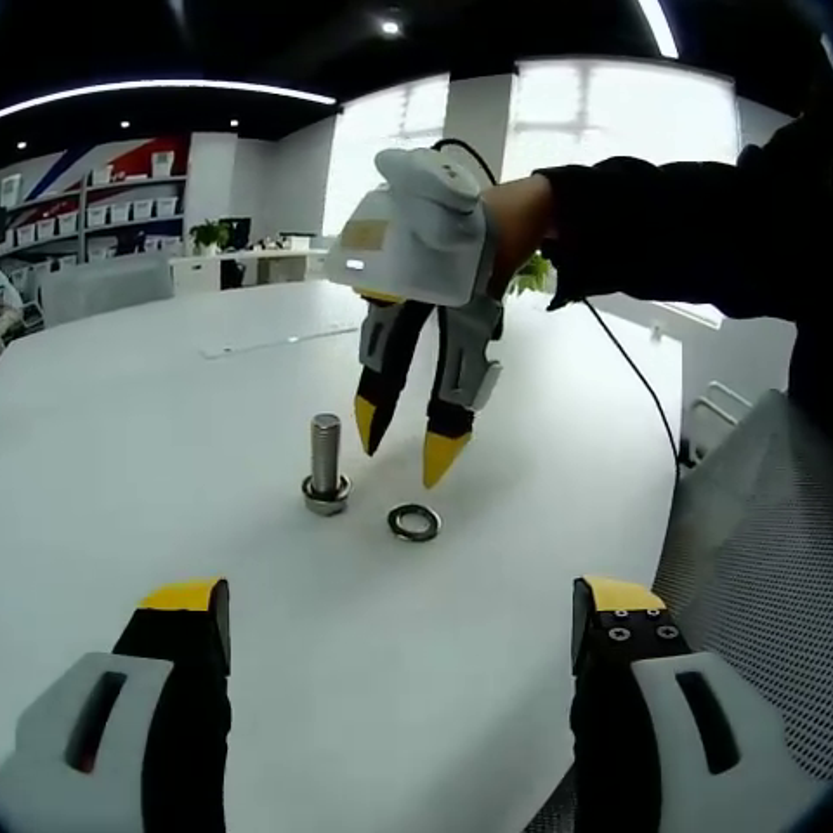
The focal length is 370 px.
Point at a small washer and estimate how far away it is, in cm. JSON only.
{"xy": [401, 511], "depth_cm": 25.5}
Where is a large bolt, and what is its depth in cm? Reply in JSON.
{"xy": [325, 486], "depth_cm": 24.3}
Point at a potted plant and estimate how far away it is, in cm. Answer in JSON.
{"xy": [209, 235], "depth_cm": 285.8}
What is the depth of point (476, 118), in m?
2.29
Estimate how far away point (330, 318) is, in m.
0.75
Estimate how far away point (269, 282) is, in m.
3.57
